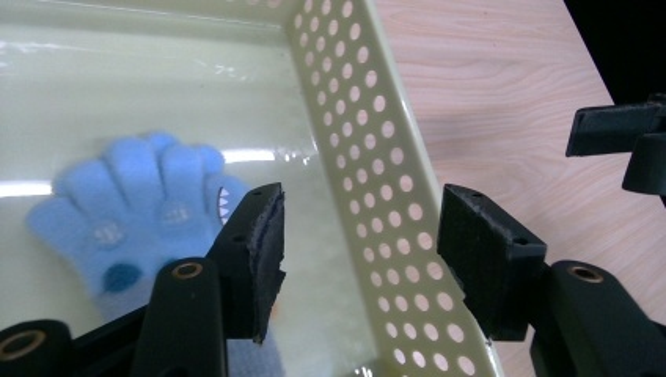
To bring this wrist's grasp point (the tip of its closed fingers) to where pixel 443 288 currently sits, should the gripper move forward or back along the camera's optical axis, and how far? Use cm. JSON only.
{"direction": "forward", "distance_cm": 5.1}

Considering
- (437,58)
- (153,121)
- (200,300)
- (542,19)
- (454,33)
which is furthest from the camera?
(542,19)

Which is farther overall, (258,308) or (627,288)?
(627,288)

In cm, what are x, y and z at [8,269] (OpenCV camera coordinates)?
(-14.1, 3.5, 14.7)

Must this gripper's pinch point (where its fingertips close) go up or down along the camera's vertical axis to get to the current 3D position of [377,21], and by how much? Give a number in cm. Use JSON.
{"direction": "up", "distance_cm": 9.7}

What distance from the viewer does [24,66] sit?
0.168 meters

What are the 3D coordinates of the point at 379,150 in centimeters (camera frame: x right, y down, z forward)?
(2.5, -2.1, 18.8)

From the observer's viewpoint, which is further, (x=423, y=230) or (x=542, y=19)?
(x=542, y=19)

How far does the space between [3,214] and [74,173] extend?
3.3 centimetres

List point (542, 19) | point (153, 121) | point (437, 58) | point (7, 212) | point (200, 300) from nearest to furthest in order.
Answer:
point (200, 300) → point (7, 212) → point (153, 121) → point (437, 58) → point (542, 19)

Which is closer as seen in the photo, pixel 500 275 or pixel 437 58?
pixel 500 275

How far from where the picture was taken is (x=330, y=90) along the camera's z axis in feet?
0.711

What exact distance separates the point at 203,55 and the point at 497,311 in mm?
216

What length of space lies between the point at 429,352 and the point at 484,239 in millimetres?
123

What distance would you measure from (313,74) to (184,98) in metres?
0.083

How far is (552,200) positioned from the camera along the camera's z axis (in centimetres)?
35.8

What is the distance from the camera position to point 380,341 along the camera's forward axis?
0.685ft

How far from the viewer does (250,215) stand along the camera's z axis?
0.083 metres

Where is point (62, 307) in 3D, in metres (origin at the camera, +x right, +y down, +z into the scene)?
(-0.122, 0.053, 0.152)

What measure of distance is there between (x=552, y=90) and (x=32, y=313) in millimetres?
530

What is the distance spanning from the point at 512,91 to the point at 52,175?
41.8 centimetres

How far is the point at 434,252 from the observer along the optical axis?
166 mm

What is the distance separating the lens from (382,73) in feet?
0.584

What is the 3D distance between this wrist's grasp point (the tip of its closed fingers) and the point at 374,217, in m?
0.087

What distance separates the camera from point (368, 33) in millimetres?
182

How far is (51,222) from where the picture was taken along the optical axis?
145mm

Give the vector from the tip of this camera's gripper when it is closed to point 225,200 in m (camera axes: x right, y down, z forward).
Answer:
(-0.065, -0.001, 0.063)
